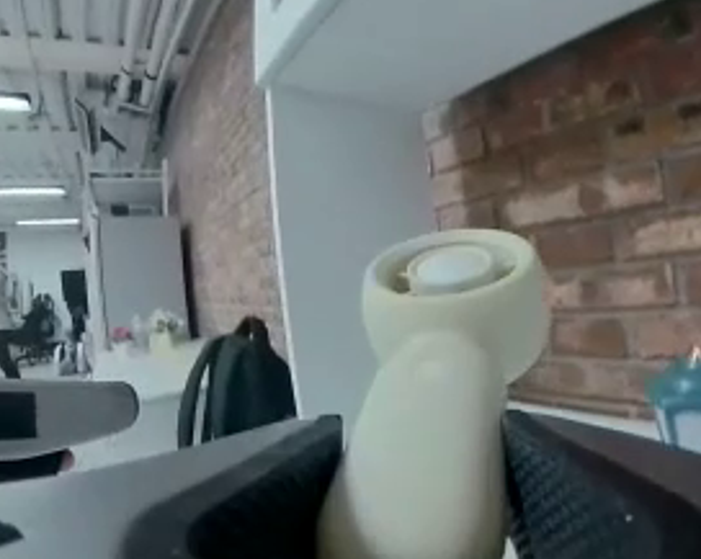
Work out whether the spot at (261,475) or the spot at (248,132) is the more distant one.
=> The spot at (248,132).
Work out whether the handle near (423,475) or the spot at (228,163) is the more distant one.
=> The spot at (228,163).
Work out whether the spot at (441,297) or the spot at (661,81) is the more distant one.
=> The spot at (661,81).
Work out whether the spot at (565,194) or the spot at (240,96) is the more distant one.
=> The spot at (240,96).
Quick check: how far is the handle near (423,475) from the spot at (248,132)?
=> 1.576 m.
